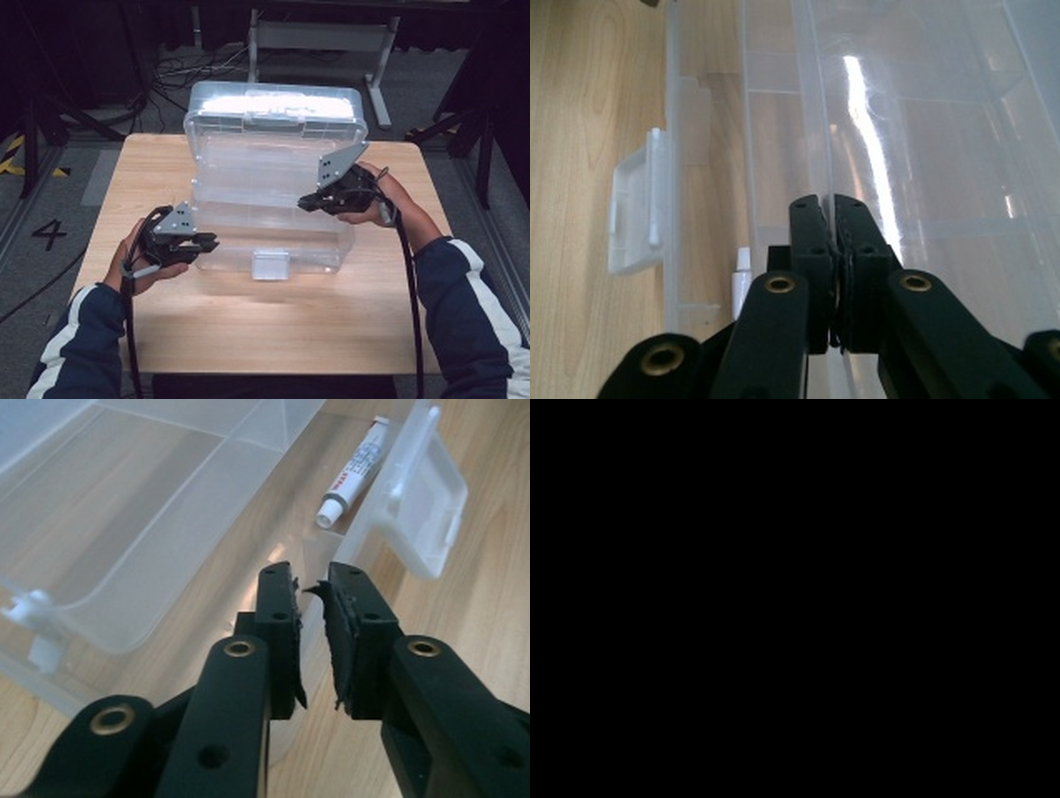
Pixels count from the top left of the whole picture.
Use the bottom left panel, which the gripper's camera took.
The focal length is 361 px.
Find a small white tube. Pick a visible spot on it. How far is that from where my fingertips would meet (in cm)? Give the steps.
Where the fingertips would meet: at (315, 605), depth ≈ 11.2 cm
Small white tube: at (353, 473), depth ≈ 26.6 cm
Ahead = object depth - fingertip depth = 26.6 - 11.2 = 15.4 cm
Right of the fingertips ≈ 4.2 cm
Down from the fingertips ≈ -9.5 cm
Straight-line distance = sqrt(ahead^2 + right^2 + down^2) = sqrt(15.4^2 + 4.2^2 + (-9.5)^2) = 18.6 cm
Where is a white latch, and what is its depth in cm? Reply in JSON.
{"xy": [430, 505], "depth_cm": 18.9}
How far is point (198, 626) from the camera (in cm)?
24.1
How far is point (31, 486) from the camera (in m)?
0.33
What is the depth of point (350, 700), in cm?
8.7
